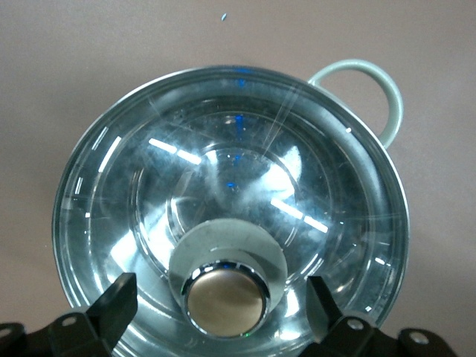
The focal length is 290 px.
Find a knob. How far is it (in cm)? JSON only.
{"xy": [227, 301], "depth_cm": 13.5}
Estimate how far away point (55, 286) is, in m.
0.353
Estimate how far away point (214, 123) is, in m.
0.244
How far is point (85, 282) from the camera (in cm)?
20.5
